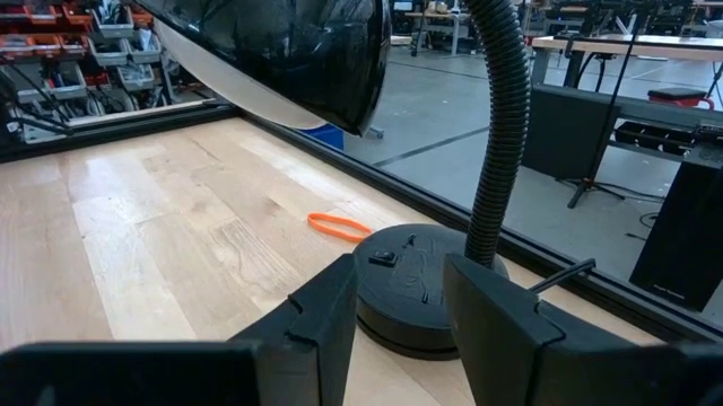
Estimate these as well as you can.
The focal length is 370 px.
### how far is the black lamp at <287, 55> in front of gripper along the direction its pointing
~7 centimeters

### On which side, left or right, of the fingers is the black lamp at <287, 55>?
left

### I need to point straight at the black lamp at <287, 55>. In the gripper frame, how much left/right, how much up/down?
4 centimeters left, 6 centimeters up

